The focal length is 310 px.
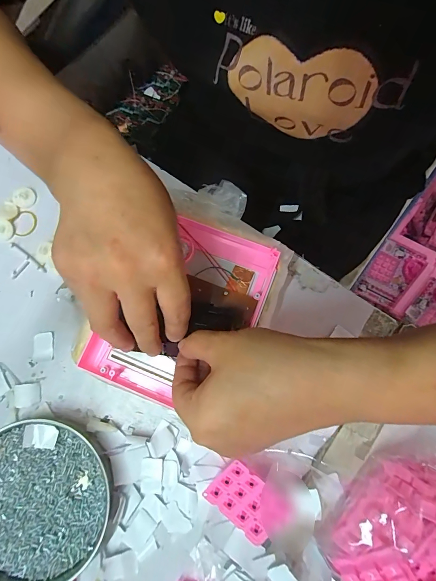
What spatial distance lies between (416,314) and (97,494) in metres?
0.67

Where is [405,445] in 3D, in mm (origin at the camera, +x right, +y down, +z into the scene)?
(152, 125, 256)

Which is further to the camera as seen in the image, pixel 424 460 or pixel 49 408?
pixel 49 408

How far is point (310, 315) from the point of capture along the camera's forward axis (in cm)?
31.8

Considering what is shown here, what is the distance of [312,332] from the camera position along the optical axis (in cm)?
31.5

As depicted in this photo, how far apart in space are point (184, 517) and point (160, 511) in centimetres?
2.2

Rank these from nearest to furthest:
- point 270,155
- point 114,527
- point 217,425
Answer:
point 217,425 < point 114,527 < point 270,155

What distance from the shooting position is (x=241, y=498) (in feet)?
0.84

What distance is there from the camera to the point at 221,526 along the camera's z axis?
0.916 ft

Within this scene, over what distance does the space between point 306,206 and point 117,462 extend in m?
0.36

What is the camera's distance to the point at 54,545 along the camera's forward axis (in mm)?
276

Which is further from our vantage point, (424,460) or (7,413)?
(7,413)

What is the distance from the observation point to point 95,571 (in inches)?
10.69

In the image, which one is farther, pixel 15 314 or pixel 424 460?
pixel 15 314

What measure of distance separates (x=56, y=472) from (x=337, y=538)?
24.8cm

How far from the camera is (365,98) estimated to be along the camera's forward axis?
207mm

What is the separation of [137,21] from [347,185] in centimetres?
76.6

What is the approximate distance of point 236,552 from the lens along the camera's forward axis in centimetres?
25.8

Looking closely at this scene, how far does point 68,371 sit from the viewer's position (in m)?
0.31

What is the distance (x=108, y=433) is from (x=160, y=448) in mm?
51

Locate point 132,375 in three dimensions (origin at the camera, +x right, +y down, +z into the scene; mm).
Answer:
(-77, 76, 278)

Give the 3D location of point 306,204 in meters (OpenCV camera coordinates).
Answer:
(0.116, -0.113, 0.407)

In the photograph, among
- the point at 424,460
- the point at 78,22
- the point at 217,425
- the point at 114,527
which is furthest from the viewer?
the point at 78,22
